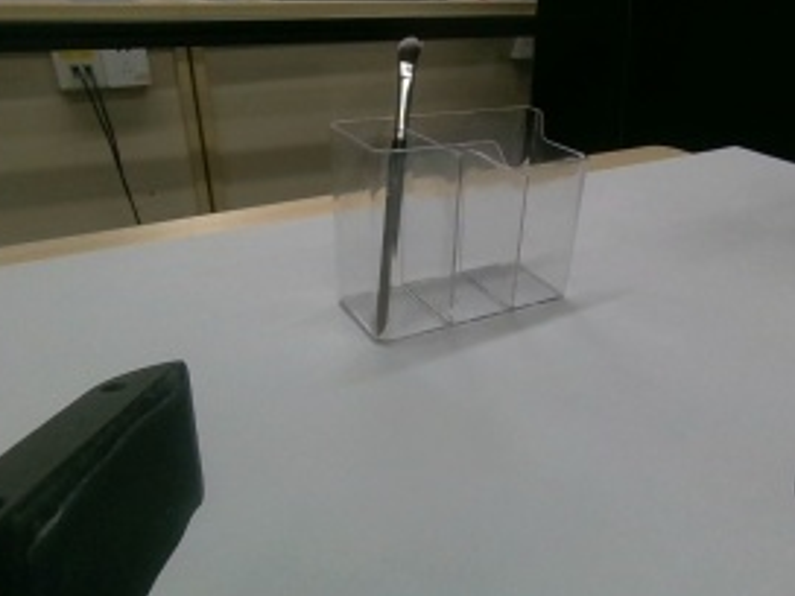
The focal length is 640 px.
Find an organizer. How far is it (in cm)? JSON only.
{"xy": [483, 179], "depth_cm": 30.9}
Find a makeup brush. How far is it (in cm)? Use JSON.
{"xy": [410, 48], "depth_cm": 32.8}
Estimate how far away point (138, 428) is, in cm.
7.6
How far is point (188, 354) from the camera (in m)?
0.32
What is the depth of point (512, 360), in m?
0.32
